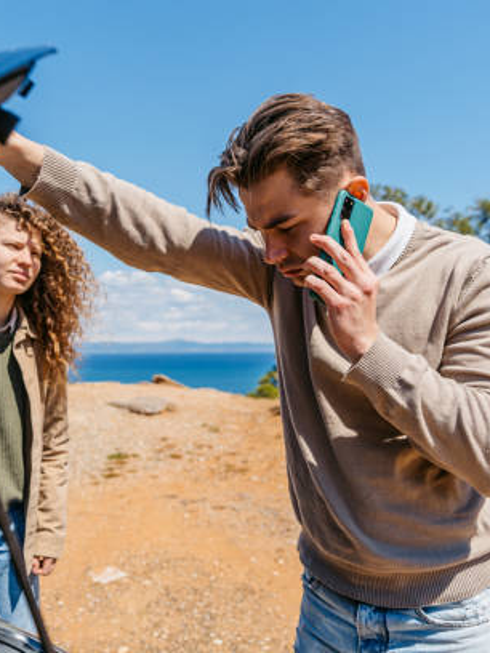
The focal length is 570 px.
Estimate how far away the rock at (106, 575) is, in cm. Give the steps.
Edges: (91, 581), (126, 572)
Physical size ≈ 31.8 cm
Size in the image = √((126 - 91)² + (581 - 572)²) = 36 px
Distance = focal length × physical size / size in the image = 570 × 31.8 / 36 = 503.5 cm
